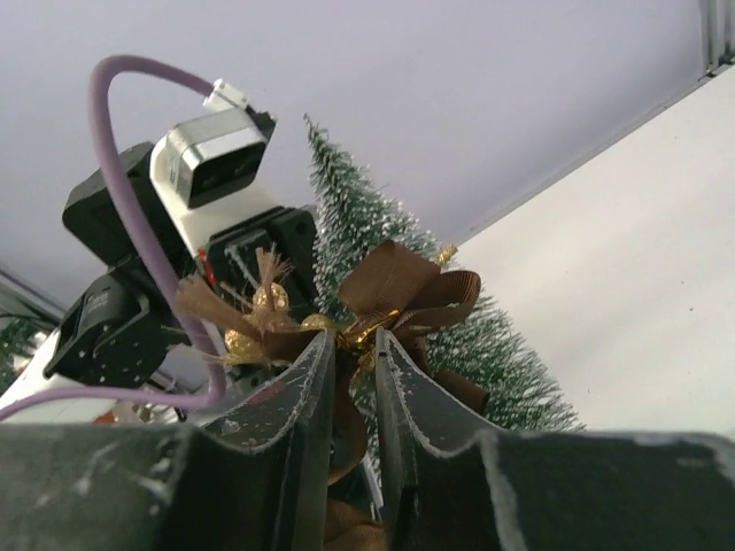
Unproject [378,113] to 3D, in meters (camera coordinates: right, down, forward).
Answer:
(0.015, -0.224, 0.606)

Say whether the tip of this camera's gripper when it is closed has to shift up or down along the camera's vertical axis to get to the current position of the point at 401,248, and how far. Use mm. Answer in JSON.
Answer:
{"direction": "up", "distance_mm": 32}

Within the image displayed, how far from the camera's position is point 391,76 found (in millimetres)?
582

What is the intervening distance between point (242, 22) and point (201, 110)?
113 millimetres

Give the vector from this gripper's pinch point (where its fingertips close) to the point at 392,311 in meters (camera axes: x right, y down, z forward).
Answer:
(0.013, -0.008, 0.016)

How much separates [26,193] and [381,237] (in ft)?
1.837

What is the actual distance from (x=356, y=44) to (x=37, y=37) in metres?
0.343

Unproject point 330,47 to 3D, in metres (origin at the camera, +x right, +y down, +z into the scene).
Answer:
(-0.045, -0.282, 0.544)

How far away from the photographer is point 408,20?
21.56 inches

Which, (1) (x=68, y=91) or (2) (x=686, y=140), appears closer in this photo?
(1) (x=68, y=91)

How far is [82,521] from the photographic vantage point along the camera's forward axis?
0.098ft

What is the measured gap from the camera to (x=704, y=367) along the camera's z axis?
1.364 feet

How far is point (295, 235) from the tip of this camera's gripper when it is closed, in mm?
113

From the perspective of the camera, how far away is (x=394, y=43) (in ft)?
1.834

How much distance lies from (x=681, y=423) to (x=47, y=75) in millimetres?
728

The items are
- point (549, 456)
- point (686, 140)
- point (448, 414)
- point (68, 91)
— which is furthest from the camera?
point (686, 140)

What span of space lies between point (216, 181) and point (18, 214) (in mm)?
503

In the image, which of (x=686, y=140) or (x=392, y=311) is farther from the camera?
(x=686, y=140)

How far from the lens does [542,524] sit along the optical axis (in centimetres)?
3.0

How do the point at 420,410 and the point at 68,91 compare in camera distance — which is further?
the point at 68,91

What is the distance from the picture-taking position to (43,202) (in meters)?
0.562

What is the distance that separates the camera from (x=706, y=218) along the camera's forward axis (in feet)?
1.660

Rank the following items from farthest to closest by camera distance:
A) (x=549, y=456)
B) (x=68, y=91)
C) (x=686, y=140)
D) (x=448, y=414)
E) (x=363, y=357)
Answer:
(x=686, y=140) → (x=68, y=91) → (x=363, y=357) → (x=448, y=414) → (x=549, y=456)

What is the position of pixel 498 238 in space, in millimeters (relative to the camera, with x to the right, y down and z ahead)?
(190, -59, 650)

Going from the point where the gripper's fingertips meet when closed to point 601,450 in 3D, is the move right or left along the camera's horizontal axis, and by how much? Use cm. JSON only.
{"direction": "right", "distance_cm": 2.1}

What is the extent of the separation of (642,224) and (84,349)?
1.934ft

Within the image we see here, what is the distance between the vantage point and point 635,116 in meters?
0.707
